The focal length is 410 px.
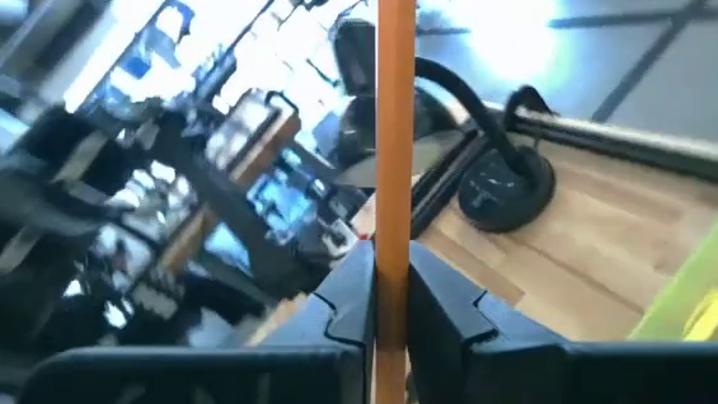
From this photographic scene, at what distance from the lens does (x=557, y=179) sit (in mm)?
513

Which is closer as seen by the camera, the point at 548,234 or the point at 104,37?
the point at 548,234

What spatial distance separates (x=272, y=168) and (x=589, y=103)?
4.351 ft

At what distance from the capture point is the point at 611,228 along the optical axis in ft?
1.41

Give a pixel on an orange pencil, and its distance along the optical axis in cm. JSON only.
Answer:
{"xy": [394, 117], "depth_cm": 7.7}

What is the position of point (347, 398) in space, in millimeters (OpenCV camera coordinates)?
(-1, 17, 35)

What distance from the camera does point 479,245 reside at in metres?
0.54

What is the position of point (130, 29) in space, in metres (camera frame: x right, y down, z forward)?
(-2.083, -1.567, 3.684)

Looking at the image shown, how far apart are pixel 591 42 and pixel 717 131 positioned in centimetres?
83.6

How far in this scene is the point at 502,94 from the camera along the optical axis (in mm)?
2171

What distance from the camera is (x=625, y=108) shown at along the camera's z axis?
1.57m

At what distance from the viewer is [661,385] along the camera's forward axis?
3.6cm

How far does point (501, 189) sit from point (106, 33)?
13.955 feet

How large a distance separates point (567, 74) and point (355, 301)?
2.17 metres

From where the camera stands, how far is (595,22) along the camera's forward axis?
6.499 feet

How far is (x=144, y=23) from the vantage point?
3701 millimetres

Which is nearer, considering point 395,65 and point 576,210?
point 395,65

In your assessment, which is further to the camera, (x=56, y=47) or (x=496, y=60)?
(x=56, y=47)
